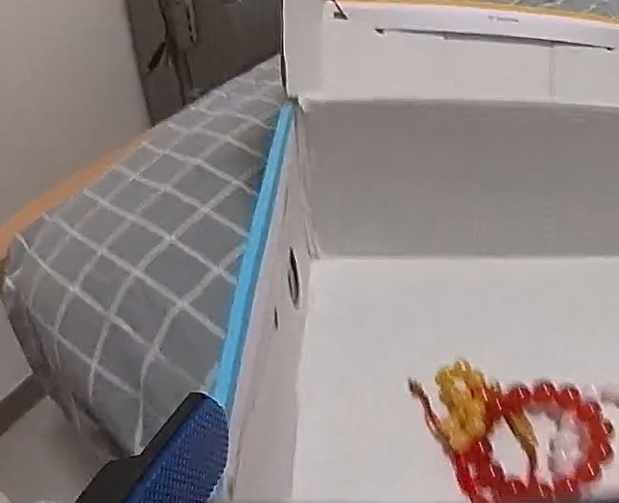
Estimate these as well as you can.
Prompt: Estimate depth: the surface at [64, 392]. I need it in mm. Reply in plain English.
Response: The surface at [64, 392] sits 441 mm from the camera.

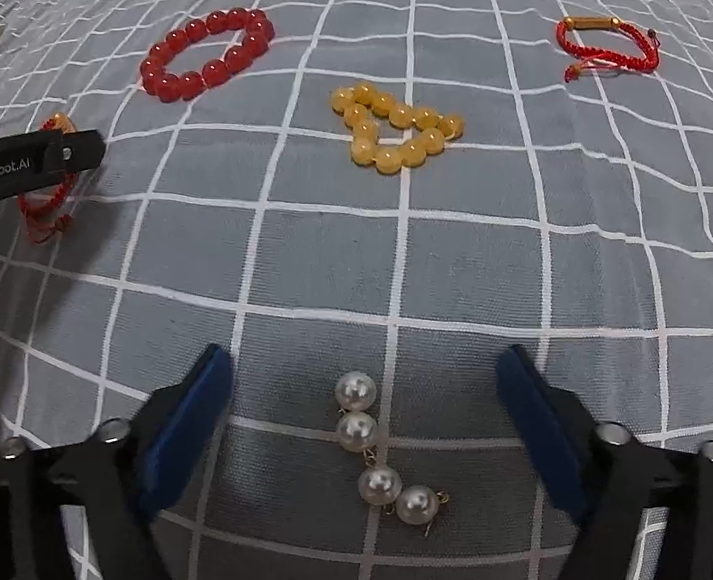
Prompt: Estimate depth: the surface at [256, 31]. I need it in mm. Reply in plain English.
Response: The surface at [256, 31] sits 174 mm from the camera.

